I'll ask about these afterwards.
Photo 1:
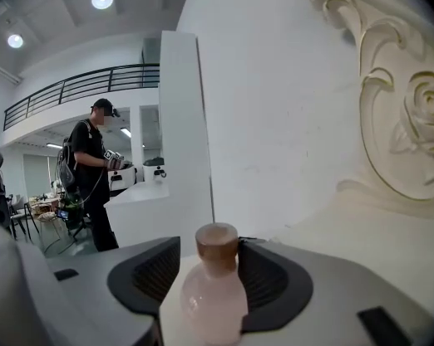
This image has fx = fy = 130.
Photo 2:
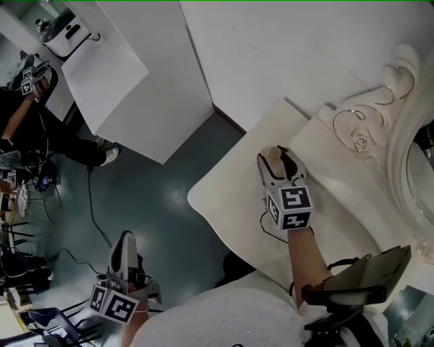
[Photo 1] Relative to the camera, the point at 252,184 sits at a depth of 35.9 cm.
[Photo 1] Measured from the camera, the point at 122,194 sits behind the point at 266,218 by 42.1 cm.
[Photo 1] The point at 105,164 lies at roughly 79.6 cm from the camera.
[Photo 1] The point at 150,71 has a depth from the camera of 235.5 cm.
